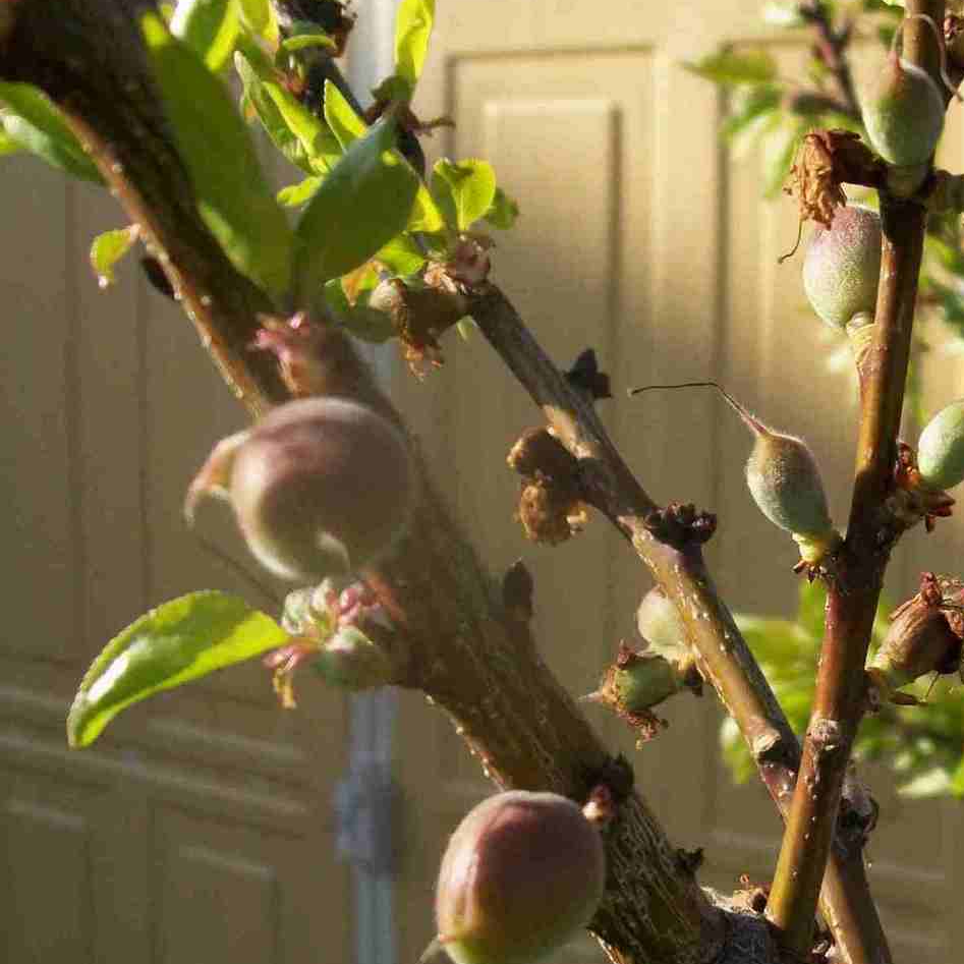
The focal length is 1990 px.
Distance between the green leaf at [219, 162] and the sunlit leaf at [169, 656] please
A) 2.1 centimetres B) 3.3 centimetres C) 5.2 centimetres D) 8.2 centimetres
C
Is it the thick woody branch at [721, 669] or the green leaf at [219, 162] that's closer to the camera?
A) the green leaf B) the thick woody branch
A
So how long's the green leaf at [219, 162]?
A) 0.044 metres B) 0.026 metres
B
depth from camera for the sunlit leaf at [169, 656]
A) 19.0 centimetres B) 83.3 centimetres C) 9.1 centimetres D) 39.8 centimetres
A
